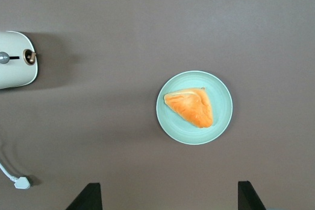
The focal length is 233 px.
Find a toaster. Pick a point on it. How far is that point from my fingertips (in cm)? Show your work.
Where the fingertips would meet: pixel (171, 179), depth ≈ 15.5 cm
Toaster: pixel (12, 72), depth ≈ 51.0 cm
Ahead = object depth - fingertip depth = 51.0 - 15.5 = 35.5 cm
Right of the fingertips ≈ -37.7 cm
Down from the fingertips ≈ -11.4 cm
Total distance = sqrt(ahead^2 + right^2 + down^2) = sqrt(35.5^2 + (-37.7)^2 + (-11.4)^2) = 53.0 cm
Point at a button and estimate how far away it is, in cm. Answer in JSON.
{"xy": [1, 57], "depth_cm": 46.1}
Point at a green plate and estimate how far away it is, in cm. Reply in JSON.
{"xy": [222, 121], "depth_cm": 62.1}
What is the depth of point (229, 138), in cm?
64.4
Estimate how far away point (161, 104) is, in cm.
61.1
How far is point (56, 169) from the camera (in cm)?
66.4
